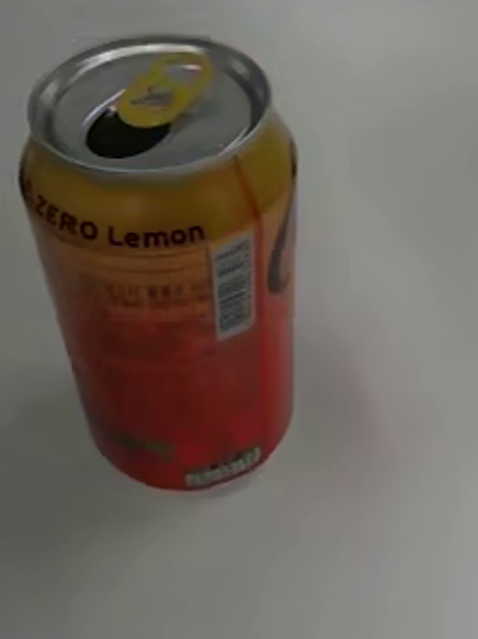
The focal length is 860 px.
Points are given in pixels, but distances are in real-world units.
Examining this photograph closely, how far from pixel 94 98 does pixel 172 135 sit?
0.023 meters

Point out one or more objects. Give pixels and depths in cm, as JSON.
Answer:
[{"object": "upright can", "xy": [164, 266], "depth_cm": 19.0}]

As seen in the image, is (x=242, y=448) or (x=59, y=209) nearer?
(x=59, y=209)

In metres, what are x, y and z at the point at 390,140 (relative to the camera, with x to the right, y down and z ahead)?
(0.069, -0.082, 0.388)

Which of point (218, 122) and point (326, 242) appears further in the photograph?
point (326, 242)

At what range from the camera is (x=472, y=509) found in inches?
10.16

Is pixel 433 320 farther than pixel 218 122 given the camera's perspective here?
Yes

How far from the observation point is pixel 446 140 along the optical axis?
1.273 feet

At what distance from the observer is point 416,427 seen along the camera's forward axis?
0.917 ft

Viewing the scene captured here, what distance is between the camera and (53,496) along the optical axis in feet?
0.863

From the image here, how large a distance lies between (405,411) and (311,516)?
51 mm

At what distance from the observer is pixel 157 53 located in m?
0.205

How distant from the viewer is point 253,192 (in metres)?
0.189

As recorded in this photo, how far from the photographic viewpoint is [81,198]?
7.30 inches

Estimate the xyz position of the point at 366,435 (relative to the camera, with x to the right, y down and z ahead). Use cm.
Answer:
(4.2, 3.8, 27.7)

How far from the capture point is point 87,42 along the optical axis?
0.444 m

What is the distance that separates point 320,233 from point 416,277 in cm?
4.3

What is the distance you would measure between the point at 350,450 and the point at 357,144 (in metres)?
0.166
